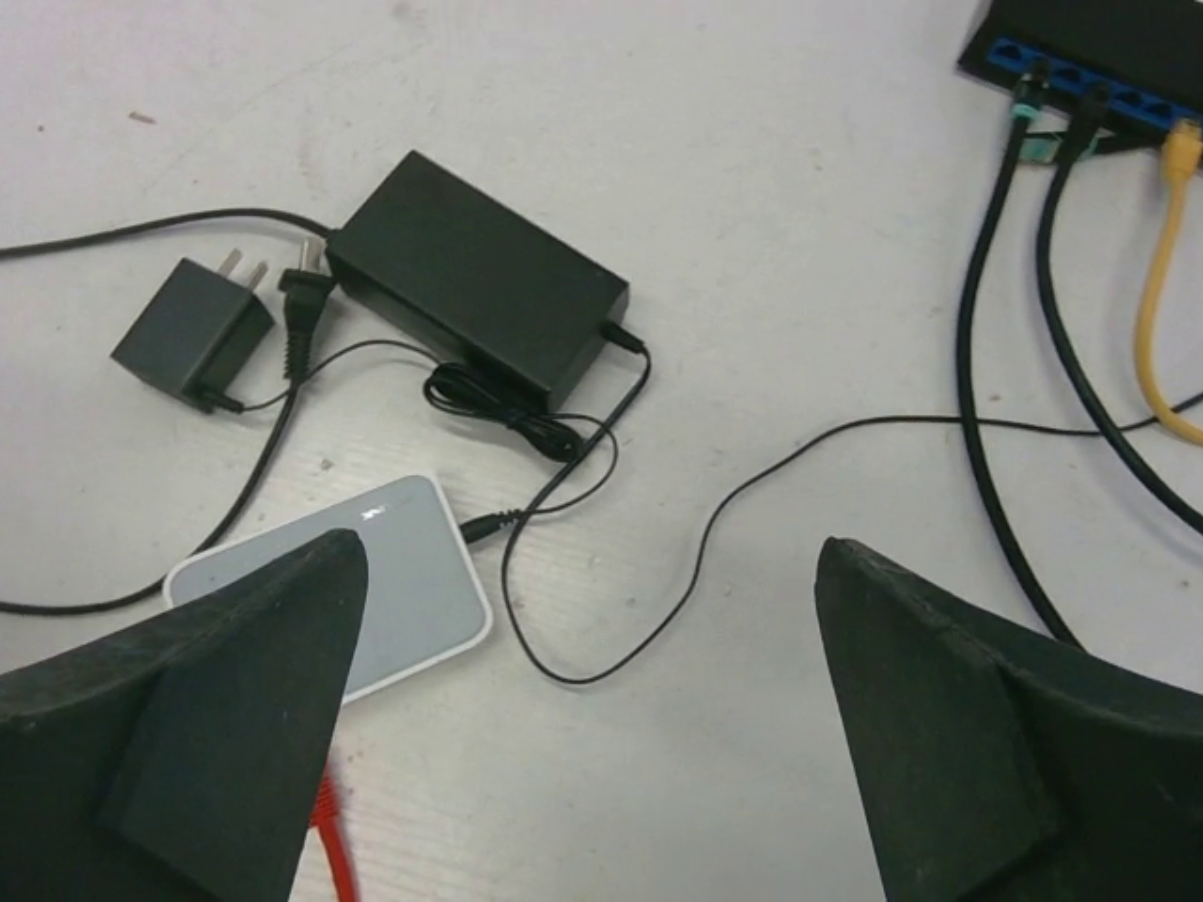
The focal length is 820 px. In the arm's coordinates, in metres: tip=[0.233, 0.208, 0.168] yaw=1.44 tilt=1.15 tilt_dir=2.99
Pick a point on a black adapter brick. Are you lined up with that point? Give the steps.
Black adapter brick: pixel (463, 273)
Going straight down, the gripper lands at: (569, 619)
Gap right in the image: about -0.043 m
Gap up in the image: about 0.126 m
Image right, in the arm's axes = (cos(yaw), sin(yaw)) = (cos(1.44), sin(1.44)) = (0.130, 0.991)
Image up, in the arm's axes = (-sin(yaw), cos(yaw)) = (-0.991, 0.130)
Move = gap right * image right + gap up * image up = -0.043 * (0.130, 0.991) + 0.126 * (-0.991, 0.130) = (-0.130, -0.026) m
Target = tip + move = (0.233, 0.208) + (-0.130, -0.026) = (0.103, 0.182) m
Length of the move = sqrt((-0.130)^2 + (-0.026)^2) = 0.133 m
Lined up (within 0.02 m)? 0.133 >= 0.02, so no
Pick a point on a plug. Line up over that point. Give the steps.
Plug: pixel (187, 346)
Going straight down, the gripper lands at: (569, 619)
Gap right in the image: about -0.146 m
Gap up in the image: about 0.098 m
Image right, in the arm's axes = (cos(yaw), sin(yaw)) = (cos(1.44), sin(1.44)) = (0.130, 0.991)
Image up, in the arm's axes = (-sin(yaw), cos(yaw)) = (-0.991, 0.130)
Move = gap right * image right + gap up * image up = -0.146 * (0.130, 0.991) + 0.098 * (-0.991, 0.130) = (-0.116, -0.132) m
Target = tip + move = (0.233, 0.208) + (-0.116, -0.132) = (0.117, 0.076) m
Length of the move = sqrt((-0.116)^2 + (-0.132)^2) = 0.176 m
Already lined up (within 0.02 m)? 0.176 >= 0.02, so no
